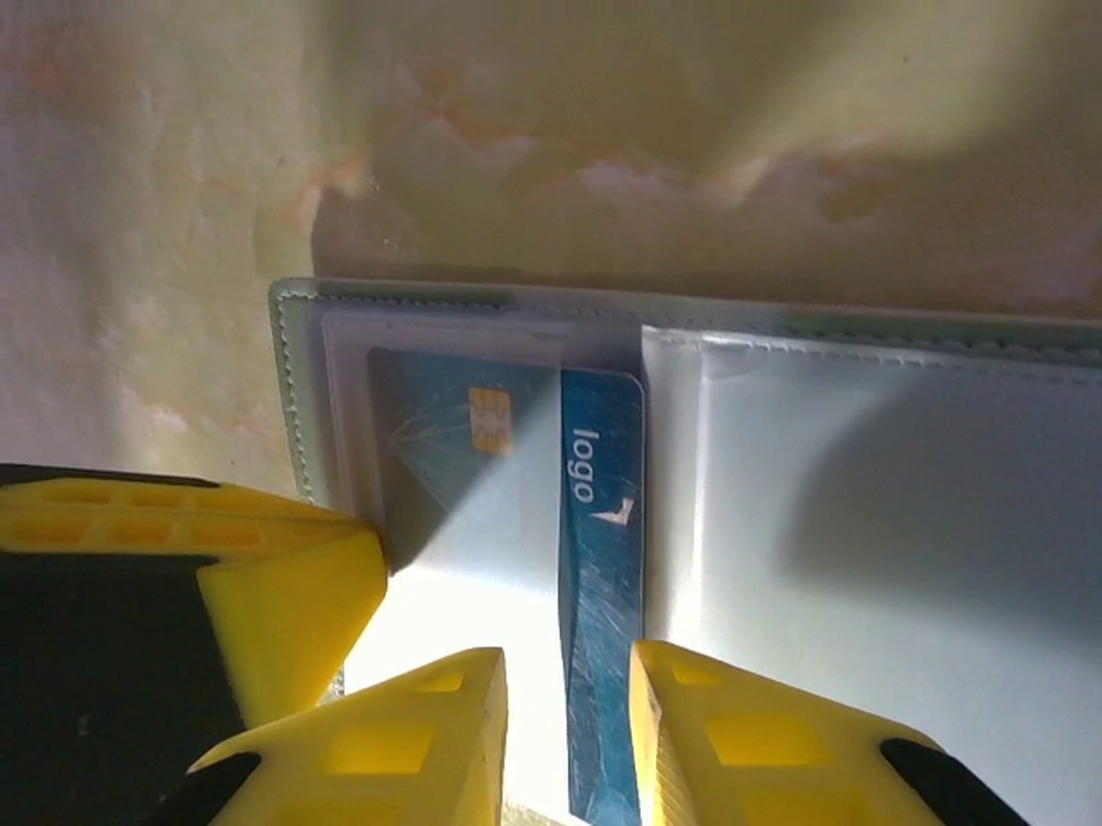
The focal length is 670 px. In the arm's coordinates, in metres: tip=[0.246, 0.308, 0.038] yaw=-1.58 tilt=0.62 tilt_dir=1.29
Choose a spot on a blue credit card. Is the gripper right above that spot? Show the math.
Blue credit card: at (601, 568)
Spot straight below the gripper: (622, 623)
Offset right in the image ≈ -0.003 m
Offset up in the image ≈ 0.009 m
Image right, in the arm's axes = (cos(yaw), sin(yaw)) = (cos(-1.58), sin(-1.58)) = (-0.009, -1.000)
Image up, in the arm's axes = (-sin(yaw), cos(yaw)) = (1.000, -0.009)
Move = offset right · image right + offset up · image up = -0.003 · (-0.009, -1.000) + 0.009 · (1.000, -0.009) = (0.009, 0.003) m
New position = tip + move = (0.246, 0.308) + (0.009, 0.003) = (0.255, 0.311) m
Distance to move = √(0.009² + 0.003²) = 0.009 m
Lined up (within 0.02 m)? 0.009 < 0.02, so yes
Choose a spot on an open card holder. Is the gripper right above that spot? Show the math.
Open card holder: at (896, 517)
Spot straight below the gripper: (622, 623)
Offset right in the image ≈ 0.036 m
Offset up in the image ≈ 0.024 m
Image right, in the arm's axes = (cos(yaw), sin(yaw)) = (cos(-1.58), sin(-1.58)) = (-0.009, -1.000)
Image up, in the arm's axes = (-sin(yaw), cos(yaw)) = (1.000, -0.009)
Move = offset right · image right + offset up · image up = 0.036 · (-0.009, -1.000) + 0.024 · (1.000, -0.009) = (0.024, -0.036) m
New position = tip + move = (0.246, 0.308) + (0.024, -0.036) = (0.270, 0.272) m
Distance to move = √(0.024² + (-0.036)²) = 0.043 m
Lined up (within 0.02 m)? 0.043 ≥ 0.02, so no
